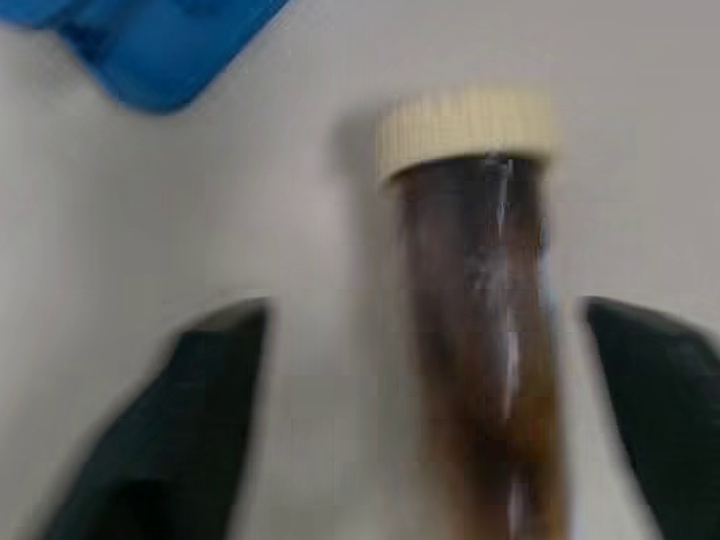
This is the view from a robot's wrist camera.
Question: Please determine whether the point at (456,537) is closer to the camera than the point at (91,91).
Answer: Yep.

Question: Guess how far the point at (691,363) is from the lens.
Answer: That's 7 centimetres.

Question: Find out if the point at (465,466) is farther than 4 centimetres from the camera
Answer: Yep.

